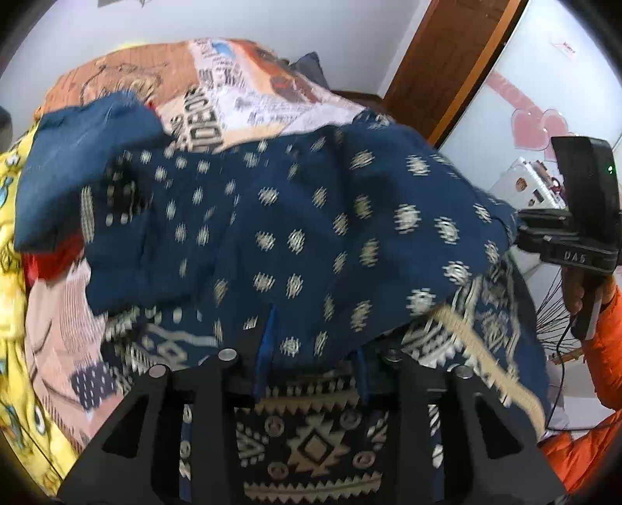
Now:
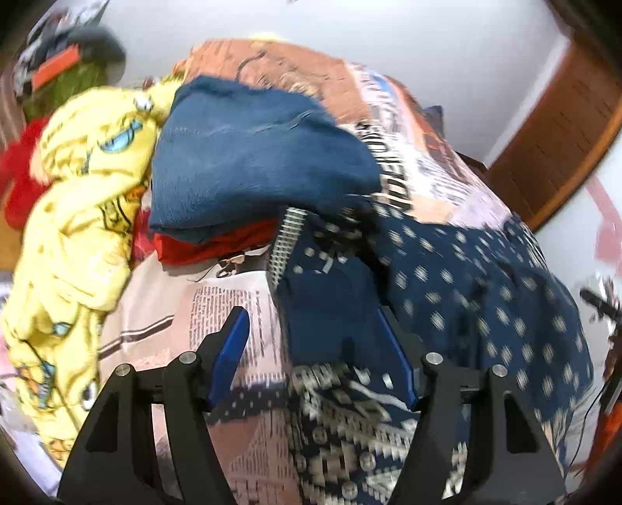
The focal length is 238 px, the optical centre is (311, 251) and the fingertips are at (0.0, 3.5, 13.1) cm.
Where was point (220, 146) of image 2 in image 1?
[48, 170]
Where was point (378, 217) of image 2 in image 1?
[133, 164]
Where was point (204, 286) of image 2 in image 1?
[66, 283]
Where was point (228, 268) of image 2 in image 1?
[77, 261]
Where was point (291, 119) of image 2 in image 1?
[104, 118]
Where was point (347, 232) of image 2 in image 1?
[123, 189]
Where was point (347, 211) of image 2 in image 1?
[109, 171]
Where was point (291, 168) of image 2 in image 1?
[84, 161]
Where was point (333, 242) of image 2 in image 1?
[127, 202]
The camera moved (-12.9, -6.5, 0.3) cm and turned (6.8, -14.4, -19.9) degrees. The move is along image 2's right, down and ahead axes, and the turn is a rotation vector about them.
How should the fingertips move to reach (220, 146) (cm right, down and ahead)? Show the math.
In image 1: (48, 170)
Lens distortion: too large to triangulate
Depth by eye ≈ 21.0 cm
Right of the camera ≈ -9.2 cm
Down from the camera ≈ -10.5 cm
From the fingertips = (right, down, depth) − fingertips = (-9.2, -10.5, 21.0) − (0.0, 3.5, 13.1) = (-9.2, -14.0, 7.9) cm
Between the fingers? no
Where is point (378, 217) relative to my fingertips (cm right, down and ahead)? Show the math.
In image 1: (133, 164)
Lens distortion: too large to triangulate
Depth by eye ≈ 19.4 cm
Right of the camera = (x − centre x) × depth ÷ focal length = (378 − 311) × 19.4 ÷ 238 = 5.5 cm
Down from the camera = (y − centre y) × depth ÷ focal length = (217 − 251) × 19.4 ÷ 238 = -2.8 cm
From the fingertips = (right, down, depth) − fingertips = (5.5, -2.8, 19.4) − (0.0, 3.5, 13.1) = (5.5, -6.3, 6.3) cm
Between the fingers? no
